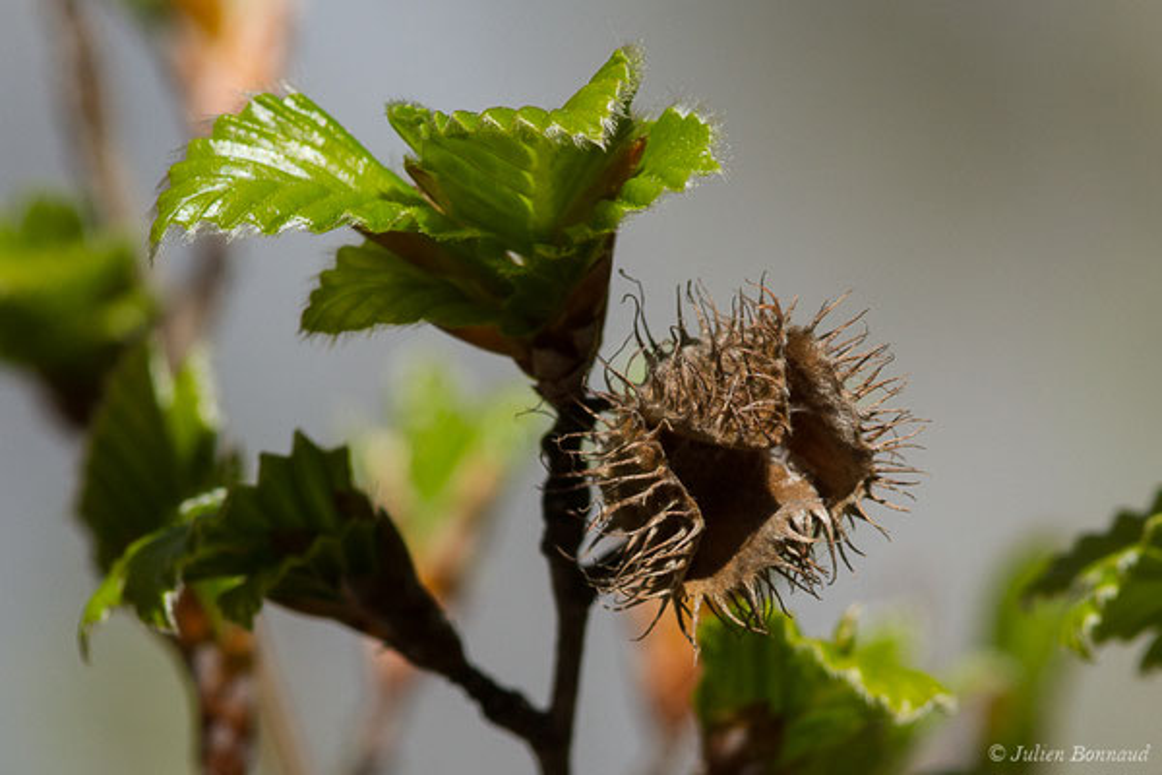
please estimate depth for the cluster of green leaves @ x=454, y=204
Measure in meters.
0.128 m
Say the depth of the young green leaf @ x=275, y=555. Measure in meters.
0.141 m
Compute the depth of point x=862, y=423 in camera coordinates. Measure in meters.
0.130 m
Work out how far the brown spiky seed husk @ x=742, y=458 is from the young green leaf @ x=275, y=555. Measure in meters.
0.034 m
distance point x=862, y=423 and the cluster of green leaves @ x=454, y=204
Measure in meters.
0.030 m
